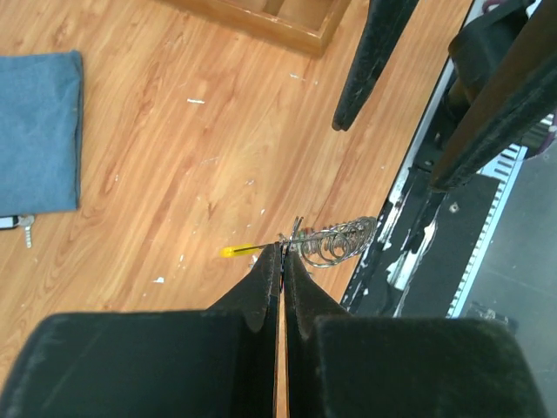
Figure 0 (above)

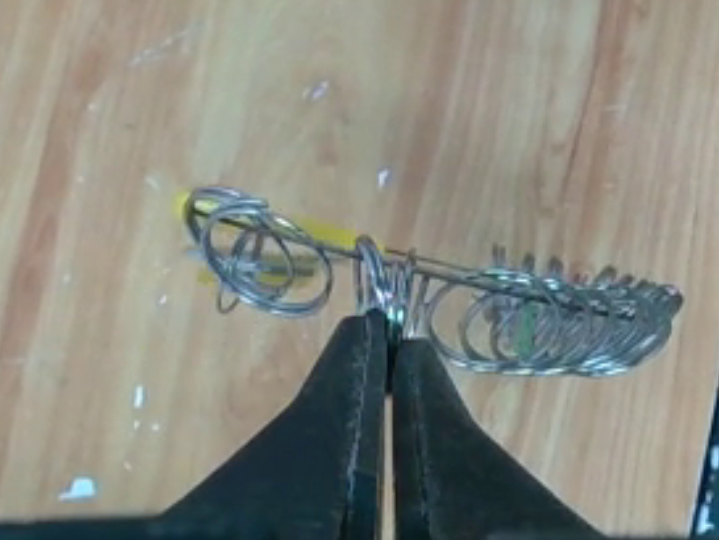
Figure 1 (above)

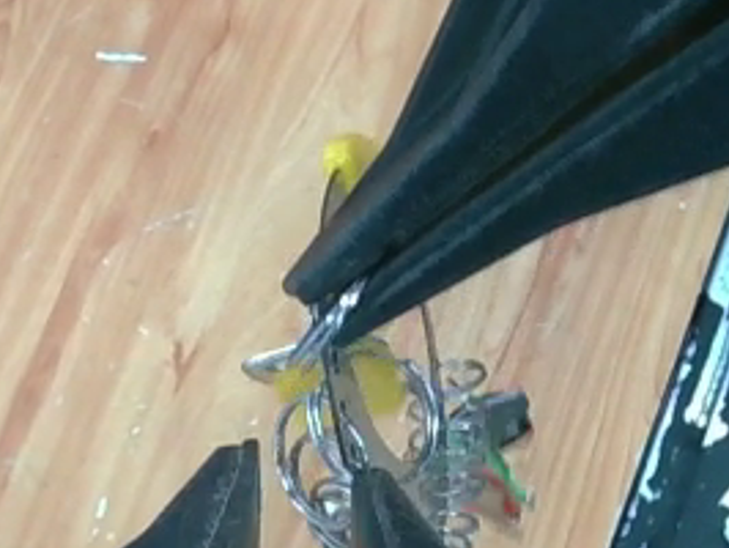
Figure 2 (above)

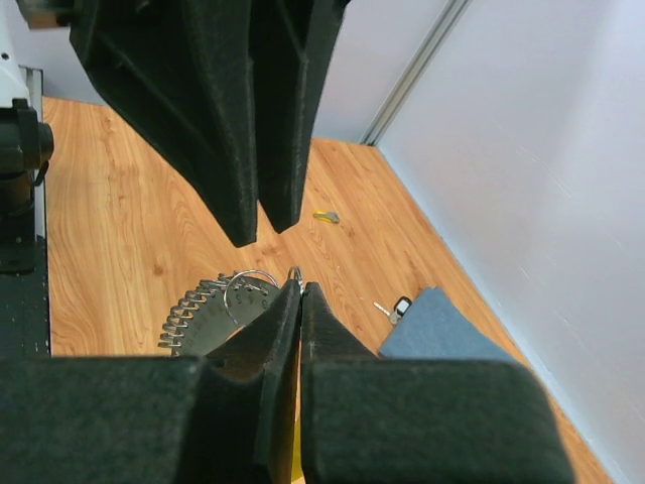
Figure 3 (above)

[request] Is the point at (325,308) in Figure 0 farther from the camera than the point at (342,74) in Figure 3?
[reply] no
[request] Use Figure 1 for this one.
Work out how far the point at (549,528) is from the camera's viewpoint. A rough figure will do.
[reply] 8 centimeters
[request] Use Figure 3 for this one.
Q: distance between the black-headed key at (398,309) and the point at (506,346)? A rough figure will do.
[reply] 24 centimeters
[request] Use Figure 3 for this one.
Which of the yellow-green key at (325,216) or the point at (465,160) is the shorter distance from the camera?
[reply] the yellow-green key at (325,216)
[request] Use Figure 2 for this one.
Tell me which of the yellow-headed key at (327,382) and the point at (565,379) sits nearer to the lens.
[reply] the yellow-headed key at (327,382)
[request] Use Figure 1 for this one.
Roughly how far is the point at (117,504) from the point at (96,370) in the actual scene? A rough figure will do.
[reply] 5 centimeters
